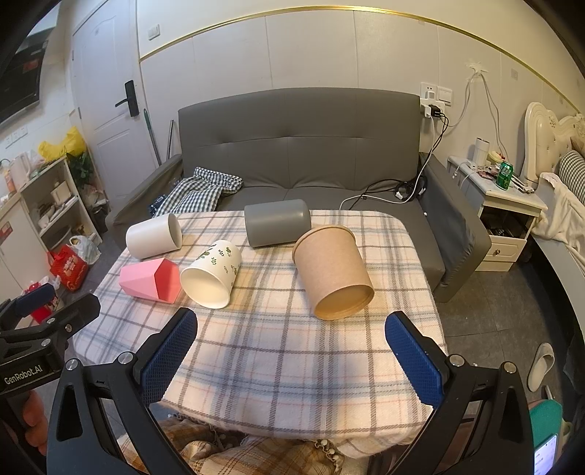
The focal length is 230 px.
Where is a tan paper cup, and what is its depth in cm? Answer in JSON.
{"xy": [328, 261], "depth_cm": 24.3}
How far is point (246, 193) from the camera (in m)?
0.982
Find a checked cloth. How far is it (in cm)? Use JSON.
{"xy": [265, 368], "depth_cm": 22.3}
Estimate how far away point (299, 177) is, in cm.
97.2
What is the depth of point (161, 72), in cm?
81.8
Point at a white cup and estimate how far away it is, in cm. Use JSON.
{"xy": [208, 281], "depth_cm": 29.6}
